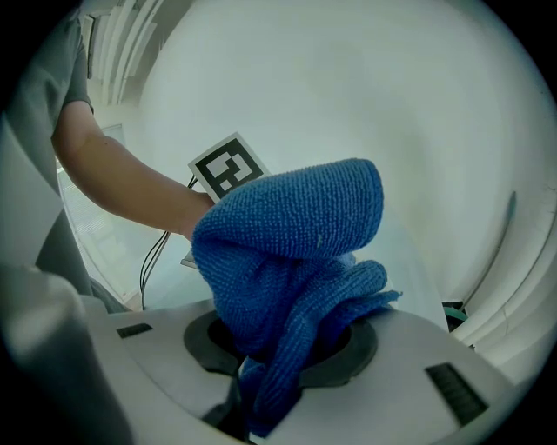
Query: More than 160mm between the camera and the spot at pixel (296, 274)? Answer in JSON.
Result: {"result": false}
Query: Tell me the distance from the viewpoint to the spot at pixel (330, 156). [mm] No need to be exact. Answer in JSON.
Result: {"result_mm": 463}
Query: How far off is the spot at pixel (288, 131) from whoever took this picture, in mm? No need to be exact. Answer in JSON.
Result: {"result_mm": 489}
